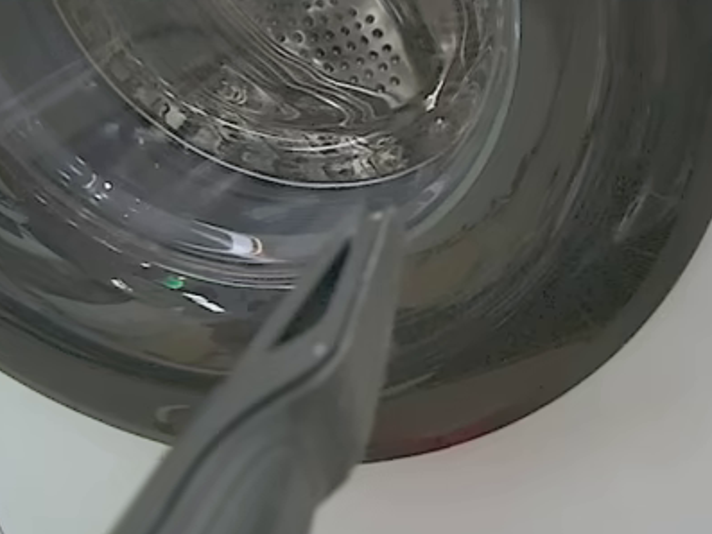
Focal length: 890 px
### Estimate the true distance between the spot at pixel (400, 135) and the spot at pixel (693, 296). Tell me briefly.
About 6.9 inches apart.

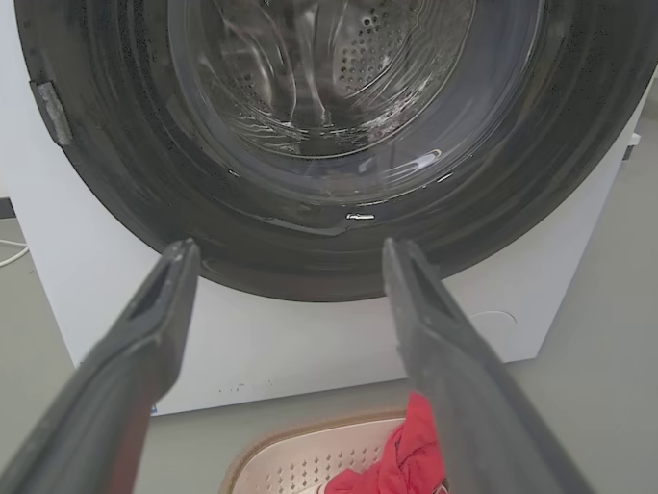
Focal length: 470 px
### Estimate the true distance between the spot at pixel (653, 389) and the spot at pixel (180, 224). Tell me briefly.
About 27.5 inches apart.

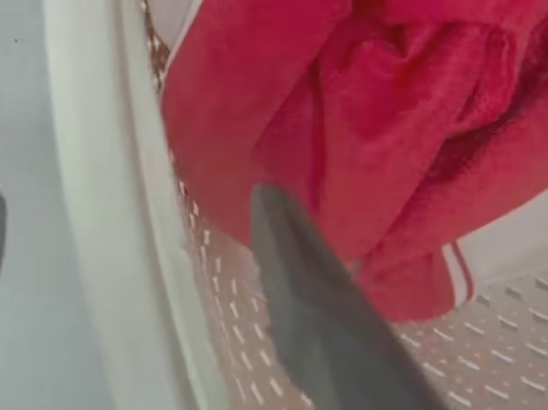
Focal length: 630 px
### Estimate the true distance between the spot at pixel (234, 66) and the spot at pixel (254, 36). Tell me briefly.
About 0.5 inches apart.

